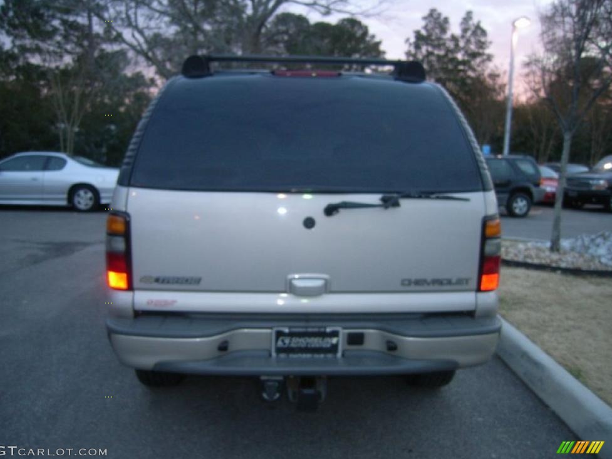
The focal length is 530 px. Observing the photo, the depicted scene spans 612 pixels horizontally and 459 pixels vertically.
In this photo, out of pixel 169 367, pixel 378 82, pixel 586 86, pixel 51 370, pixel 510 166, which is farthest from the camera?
pixel 510 166

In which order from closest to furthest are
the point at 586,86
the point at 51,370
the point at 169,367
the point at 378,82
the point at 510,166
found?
1. the point at 169,367
2. the point at 378,82
3. the point at 51,370
4. the point at 586,86
5. the point at 510,166

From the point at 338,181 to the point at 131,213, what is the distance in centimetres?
102

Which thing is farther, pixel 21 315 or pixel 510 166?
pixel 510 166

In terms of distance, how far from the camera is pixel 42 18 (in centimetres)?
2393

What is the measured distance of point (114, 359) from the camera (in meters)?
4.04

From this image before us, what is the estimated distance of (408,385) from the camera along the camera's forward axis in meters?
3.66

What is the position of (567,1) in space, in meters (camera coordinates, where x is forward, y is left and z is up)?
(6.78, -3.34, 2.91)

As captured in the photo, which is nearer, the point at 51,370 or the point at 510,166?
the point at 51,370

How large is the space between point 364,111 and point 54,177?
468 inches

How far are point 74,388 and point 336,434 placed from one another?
1.80m

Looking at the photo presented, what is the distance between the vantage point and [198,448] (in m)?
2.84

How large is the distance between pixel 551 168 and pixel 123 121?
64.4 feet

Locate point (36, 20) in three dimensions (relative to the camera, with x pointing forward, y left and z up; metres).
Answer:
(24.29, 12.43, 9.66)

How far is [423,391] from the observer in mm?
3584

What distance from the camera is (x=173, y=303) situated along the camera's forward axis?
259cm

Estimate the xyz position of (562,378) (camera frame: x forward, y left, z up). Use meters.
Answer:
(3.40, -1.64, -0.95)

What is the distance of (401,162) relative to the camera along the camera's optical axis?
273cm

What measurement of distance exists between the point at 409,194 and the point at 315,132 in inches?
23.3

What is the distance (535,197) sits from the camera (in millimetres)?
14259

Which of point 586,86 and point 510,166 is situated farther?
point 510,166

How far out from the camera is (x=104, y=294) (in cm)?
590

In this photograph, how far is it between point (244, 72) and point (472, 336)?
6.43 feet
